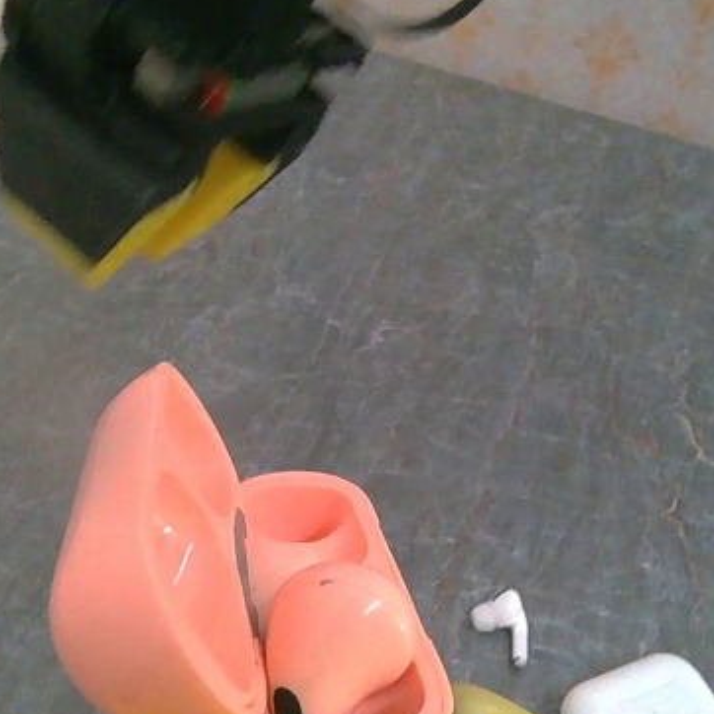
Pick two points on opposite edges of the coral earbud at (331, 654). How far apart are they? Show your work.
Physical span ≈ 1.4 cm
Edge pixels: (267, 654), (413, 654)
Apparent span = 413 - 267 = 146 px
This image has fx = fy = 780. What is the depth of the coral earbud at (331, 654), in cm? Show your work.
Distance = focal length · physical span / apparent span = 780 · 1.4 / 146 = 7.5 cm
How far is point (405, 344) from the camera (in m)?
0.460
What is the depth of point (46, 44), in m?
0.186
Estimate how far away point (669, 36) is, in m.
0.634
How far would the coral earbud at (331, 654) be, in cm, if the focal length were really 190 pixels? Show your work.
Distance = focal length · physical span / apparent span = 190 · 1.4 / 146 = 1.8 cm
